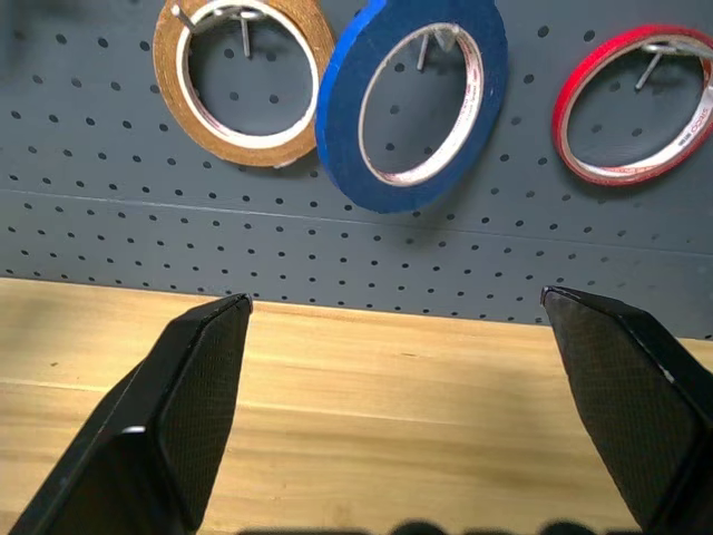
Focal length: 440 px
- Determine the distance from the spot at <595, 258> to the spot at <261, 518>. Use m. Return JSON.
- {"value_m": 0.271}
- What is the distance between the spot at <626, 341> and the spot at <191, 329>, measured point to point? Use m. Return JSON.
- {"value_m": 0.075}
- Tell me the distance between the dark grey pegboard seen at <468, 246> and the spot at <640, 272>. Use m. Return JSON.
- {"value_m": 0.124}
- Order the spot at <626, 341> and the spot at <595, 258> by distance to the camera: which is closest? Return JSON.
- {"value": "spot at <626, 341>"}
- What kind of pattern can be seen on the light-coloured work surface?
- Wood grain
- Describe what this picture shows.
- Three rolls of tape, one tan, one blue and one red, hang on hooks on a grey pegboard above a wooden surface, with two black gripper fingers in the foreground.
